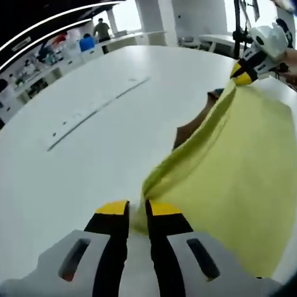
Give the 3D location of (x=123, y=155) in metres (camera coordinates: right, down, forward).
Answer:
(-0.033, 0.009, 0.171)

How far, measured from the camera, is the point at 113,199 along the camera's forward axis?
0.136 m

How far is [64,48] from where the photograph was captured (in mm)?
1283

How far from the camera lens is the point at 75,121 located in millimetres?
237

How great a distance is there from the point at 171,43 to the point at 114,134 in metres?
3.865

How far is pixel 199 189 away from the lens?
131mm

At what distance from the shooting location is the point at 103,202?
135 mm

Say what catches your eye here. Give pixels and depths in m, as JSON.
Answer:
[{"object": "white table", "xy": [57, 180], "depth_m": 0.158}, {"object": "yellow garment", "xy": [237, 173], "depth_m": 0.131}]

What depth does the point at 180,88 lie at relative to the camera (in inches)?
10.07

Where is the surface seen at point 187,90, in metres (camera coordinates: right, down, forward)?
(0.083, -0.122, 0.249)

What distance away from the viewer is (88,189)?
0.479 feet

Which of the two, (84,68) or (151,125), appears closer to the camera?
(151,125)

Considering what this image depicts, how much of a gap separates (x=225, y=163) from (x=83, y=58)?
2.248 meters

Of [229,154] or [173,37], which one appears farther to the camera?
[173,37]

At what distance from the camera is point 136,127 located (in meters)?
0.199

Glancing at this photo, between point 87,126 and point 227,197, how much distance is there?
24.5 centimetres

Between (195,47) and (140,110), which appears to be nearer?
(140,110)

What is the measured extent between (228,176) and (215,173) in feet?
0.057
